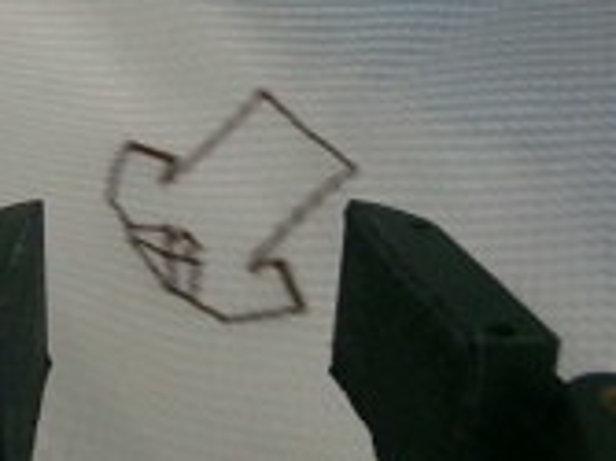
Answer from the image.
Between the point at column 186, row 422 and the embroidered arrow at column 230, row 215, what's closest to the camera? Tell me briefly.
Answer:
The point at column 186, row 422 sits closer.
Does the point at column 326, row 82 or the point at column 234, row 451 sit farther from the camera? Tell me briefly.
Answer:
The point at column 326, row 82 sits farther back.
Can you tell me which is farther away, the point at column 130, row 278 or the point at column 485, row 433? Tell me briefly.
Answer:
The farther one is the point at column 130, row 278.
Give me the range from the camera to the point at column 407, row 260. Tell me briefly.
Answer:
Around 91 mm.
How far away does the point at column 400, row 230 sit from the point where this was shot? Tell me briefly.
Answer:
About 98 mm from the camera.
